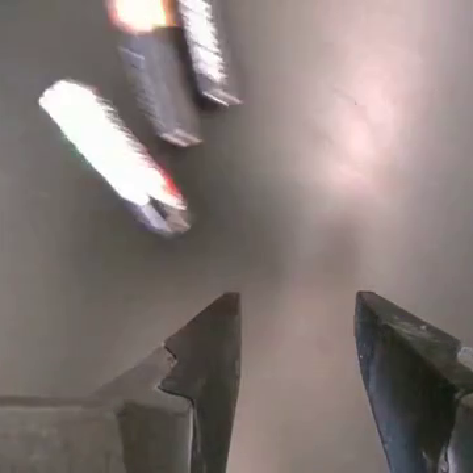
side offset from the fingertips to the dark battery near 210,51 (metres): left by 0.023
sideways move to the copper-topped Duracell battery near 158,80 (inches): left by 1.6
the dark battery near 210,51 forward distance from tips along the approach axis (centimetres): 5.0
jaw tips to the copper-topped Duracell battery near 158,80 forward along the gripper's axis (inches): 1.7
